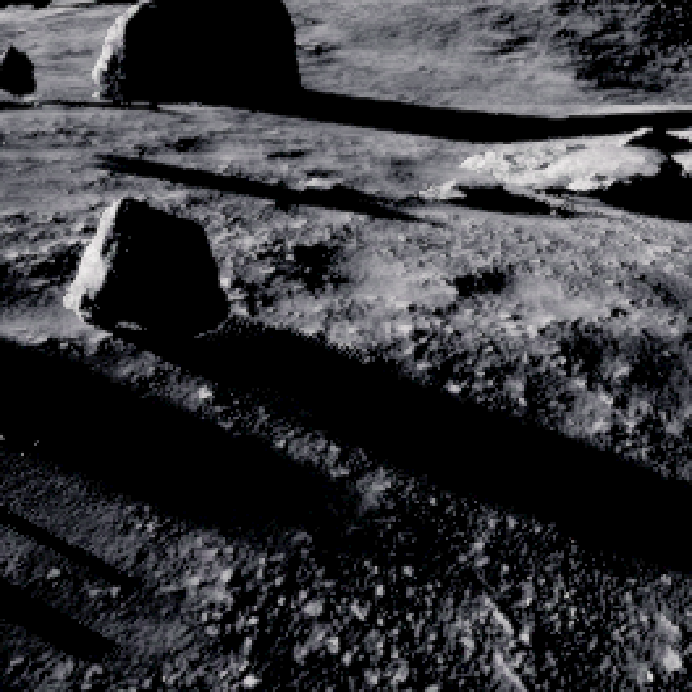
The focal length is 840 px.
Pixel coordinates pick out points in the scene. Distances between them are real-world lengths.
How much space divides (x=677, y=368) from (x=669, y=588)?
170 centimetres

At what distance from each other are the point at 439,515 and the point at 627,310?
246 centimetres

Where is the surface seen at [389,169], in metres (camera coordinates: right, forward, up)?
(0.35, 8.87, 1.63)

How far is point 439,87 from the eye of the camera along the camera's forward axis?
53.6 feet

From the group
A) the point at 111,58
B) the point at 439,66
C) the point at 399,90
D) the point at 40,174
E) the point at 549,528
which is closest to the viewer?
the point at 549,528

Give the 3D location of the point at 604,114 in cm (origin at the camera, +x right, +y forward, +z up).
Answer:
(360, 1388, 317)

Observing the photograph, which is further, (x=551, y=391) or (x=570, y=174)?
(x=570, y=174)

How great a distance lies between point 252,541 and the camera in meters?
2.78

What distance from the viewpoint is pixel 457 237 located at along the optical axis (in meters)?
6.39

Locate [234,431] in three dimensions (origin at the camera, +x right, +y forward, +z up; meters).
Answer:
(-0.45, 3.30, -0.35)

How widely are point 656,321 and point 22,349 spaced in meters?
3.39

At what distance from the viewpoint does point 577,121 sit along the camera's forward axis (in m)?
13.1

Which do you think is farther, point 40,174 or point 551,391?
point 40,174

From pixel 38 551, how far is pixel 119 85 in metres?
11.1

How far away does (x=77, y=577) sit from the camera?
2.46 m

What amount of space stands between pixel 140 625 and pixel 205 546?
41cm

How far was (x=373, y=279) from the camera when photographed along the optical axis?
5.11 m

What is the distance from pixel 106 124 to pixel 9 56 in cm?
288

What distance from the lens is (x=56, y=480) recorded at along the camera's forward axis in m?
2.82

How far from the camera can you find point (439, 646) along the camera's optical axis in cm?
256

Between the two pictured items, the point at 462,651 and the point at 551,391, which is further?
the point at 551,391

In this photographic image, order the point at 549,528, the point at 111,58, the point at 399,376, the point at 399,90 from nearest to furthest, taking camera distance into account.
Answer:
the point at 549,528
the point at 399,376
the point at 111,58
the point at 399,90

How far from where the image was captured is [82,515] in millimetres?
2703
